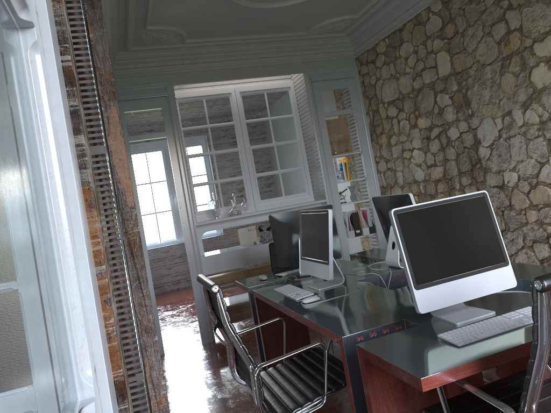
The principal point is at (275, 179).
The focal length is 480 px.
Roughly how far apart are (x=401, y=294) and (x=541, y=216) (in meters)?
1.67

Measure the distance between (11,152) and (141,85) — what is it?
4.70 meters

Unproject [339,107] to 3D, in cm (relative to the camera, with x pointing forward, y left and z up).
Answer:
(620, -83, 94)

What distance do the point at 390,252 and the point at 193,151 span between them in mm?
2802

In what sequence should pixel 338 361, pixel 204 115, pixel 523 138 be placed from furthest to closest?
pixel 204 115 > pixel 523 138 > pixel 338 361

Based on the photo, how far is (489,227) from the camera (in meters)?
2.01

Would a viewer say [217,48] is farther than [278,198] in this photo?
No

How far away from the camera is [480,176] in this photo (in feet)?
13.1

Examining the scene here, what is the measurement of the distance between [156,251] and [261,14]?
5266 millimetres

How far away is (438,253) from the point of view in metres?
1.92

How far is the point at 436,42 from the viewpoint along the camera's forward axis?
167 inches

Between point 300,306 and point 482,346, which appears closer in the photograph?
point 482,346

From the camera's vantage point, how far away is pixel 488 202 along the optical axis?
2043 millimetres

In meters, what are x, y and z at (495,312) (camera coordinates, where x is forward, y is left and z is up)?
(1.92, -0.89, -0.53)

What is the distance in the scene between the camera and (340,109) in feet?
20.3

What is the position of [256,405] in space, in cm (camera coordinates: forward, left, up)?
(201, 8, -95)

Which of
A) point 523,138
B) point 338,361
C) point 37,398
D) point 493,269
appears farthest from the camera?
point 523,138

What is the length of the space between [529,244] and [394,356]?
251 cm

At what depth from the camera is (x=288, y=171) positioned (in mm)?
5606

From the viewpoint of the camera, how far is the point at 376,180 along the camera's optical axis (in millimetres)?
5548

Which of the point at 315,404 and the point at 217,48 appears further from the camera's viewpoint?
the point at 217,48

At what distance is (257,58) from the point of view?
5.18 meters

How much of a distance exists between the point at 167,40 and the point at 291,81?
1.68m
